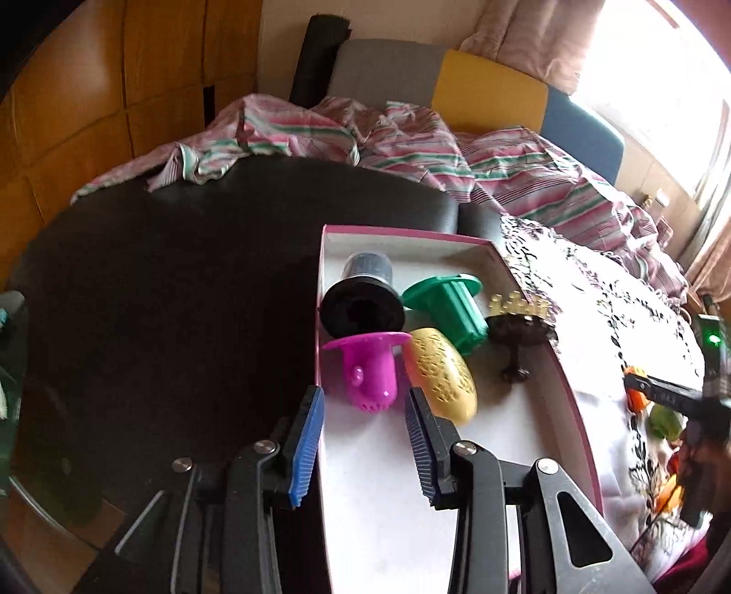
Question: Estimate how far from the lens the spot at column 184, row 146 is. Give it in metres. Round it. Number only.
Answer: 0.35

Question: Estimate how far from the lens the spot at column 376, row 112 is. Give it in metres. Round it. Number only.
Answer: 0.66

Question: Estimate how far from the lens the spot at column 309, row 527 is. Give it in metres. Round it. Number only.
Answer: 0.13

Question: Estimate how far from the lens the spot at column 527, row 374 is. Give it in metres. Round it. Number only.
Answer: 0.19

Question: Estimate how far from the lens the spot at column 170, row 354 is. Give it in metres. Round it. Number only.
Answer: 0.19

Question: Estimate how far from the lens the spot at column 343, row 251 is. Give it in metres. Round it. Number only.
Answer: 0.27

